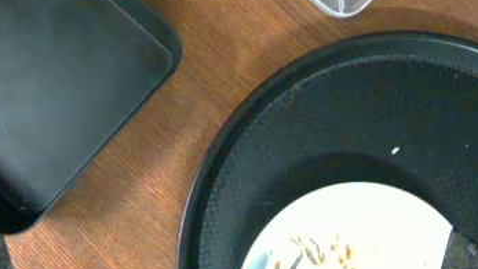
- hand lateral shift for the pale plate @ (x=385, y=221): 0.120 m to the right.
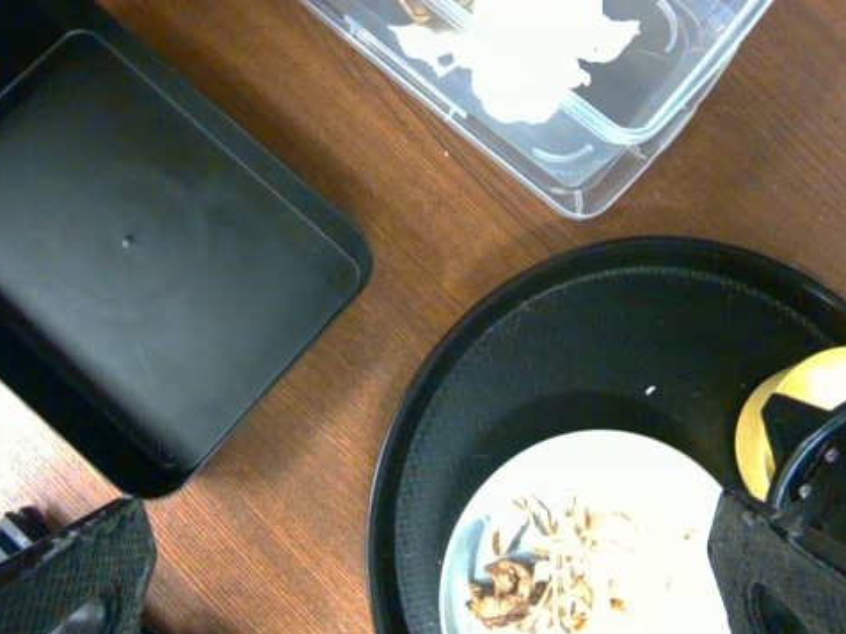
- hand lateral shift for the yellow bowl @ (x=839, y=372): 0.230 m to the right.
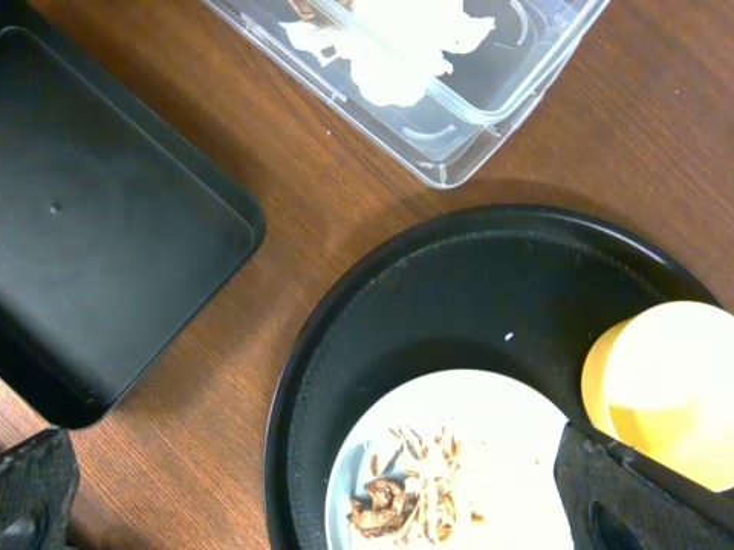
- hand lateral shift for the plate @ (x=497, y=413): 0.124 m to the right.
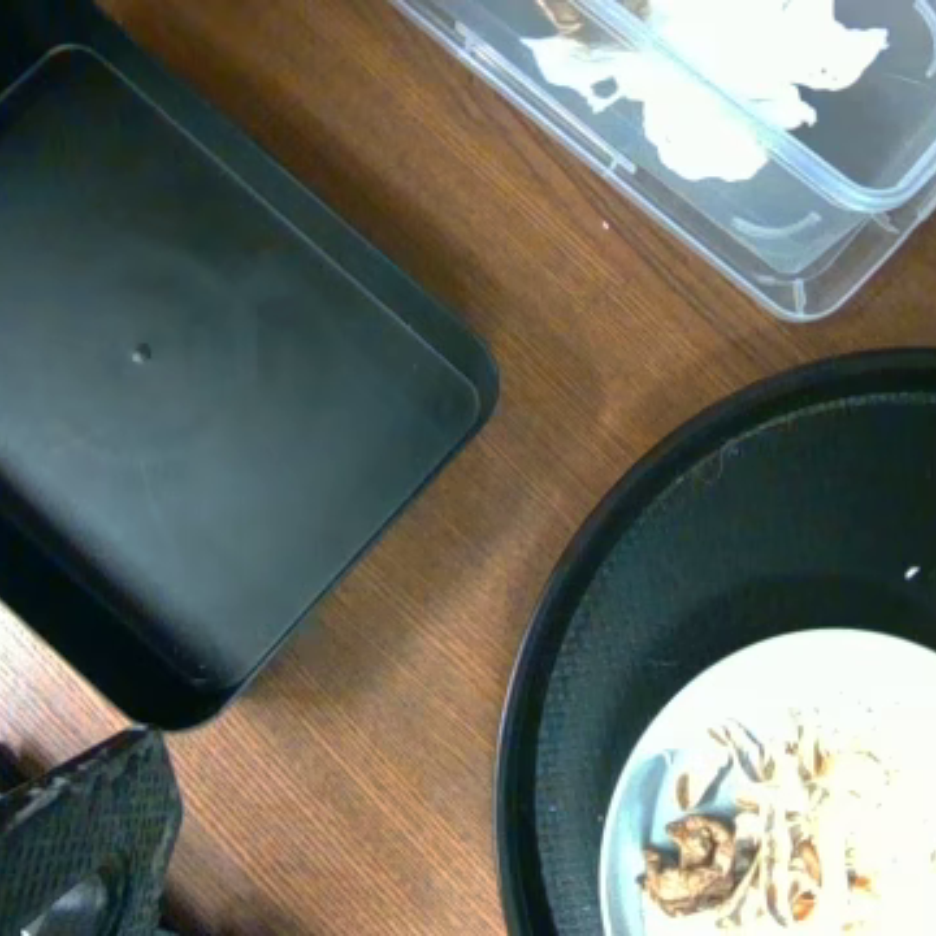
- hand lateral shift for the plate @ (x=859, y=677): 0.110 m to the right.
